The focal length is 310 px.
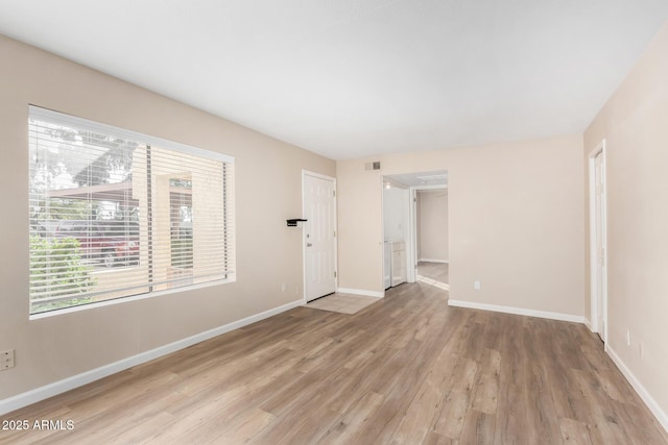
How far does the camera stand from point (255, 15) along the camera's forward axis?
185 centimetres

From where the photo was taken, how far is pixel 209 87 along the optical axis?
2.81 metres

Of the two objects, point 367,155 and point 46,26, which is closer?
point 46,26

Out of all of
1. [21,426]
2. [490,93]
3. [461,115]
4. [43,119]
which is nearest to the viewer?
[21,426]

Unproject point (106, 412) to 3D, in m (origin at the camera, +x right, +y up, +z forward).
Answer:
(-1.58, -1.32, 2.12)

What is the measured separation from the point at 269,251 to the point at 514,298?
3613 millimetres

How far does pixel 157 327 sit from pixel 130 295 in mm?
405

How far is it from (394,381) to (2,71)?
144 inches

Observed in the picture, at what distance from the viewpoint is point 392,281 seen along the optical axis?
20.8 feet

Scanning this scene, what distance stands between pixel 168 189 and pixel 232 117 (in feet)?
3.69

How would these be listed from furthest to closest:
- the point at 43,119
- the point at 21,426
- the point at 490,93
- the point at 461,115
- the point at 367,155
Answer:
the point at 367,155, the point at 461,115, the point at 490,93, the point at 43,119, the point at 21,426

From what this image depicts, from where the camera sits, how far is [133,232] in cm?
285

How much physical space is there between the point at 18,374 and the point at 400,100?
3.79m

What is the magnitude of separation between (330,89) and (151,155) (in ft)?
6.10

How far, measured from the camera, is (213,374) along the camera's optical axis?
2.66 meters

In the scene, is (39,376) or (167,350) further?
(167,350)

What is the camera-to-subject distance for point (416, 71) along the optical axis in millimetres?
2496

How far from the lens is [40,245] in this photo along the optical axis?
2.29 meters

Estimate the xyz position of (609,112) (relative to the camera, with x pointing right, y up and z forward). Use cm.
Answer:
(268, 108, 297)

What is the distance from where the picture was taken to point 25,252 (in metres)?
2.18

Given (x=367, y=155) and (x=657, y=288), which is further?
(x=367, y=155)

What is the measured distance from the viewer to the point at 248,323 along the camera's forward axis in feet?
13.0

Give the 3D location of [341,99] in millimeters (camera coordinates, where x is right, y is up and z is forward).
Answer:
(78, 1233, 3059)
